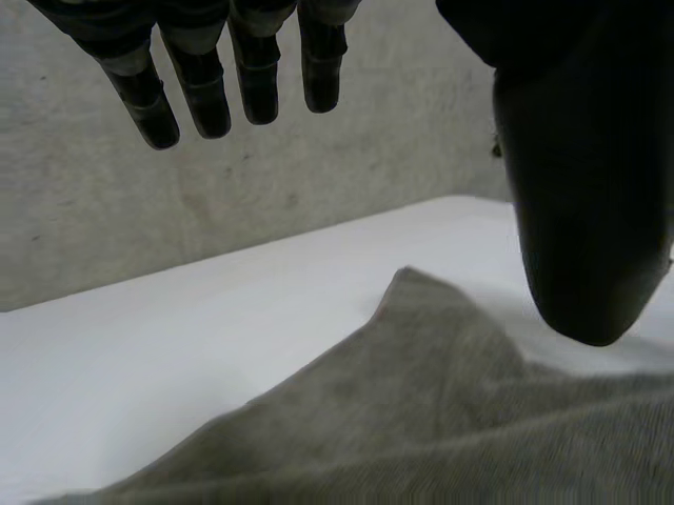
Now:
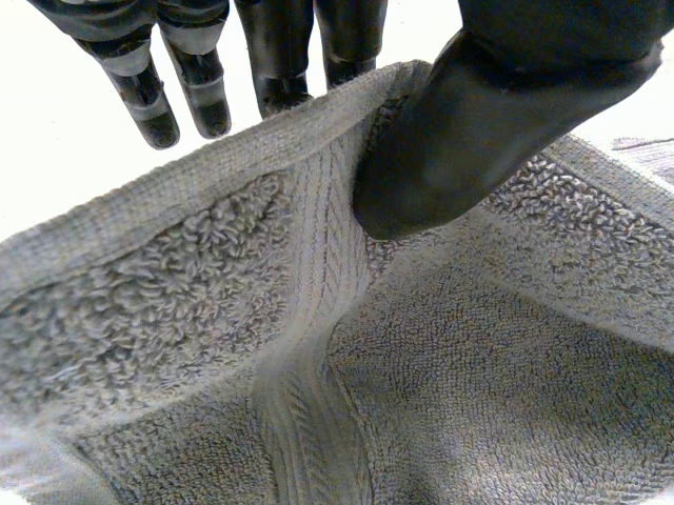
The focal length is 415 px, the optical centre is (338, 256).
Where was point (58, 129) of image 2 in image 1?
out of view
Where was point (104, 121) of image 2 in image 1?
out of view
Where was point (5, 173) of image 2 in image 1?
out of view
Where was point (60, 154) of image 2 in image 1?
out of view
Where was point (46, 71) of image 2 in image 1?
out of view
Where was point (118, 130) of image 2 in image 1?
out of view
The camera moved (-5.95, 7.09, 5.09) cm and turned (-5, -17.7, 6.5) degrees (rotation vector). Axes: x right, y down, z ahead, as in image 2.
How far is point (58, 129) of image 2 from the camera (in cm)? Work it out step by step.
In image 1: out of view, so can't triangulate
Depth by eye ≈ 58.4 cm
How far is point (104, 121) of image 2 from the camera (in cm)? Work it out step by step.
In image 1: out of view, so can't triangulate
Depth by eye ≈ 59.7 cm
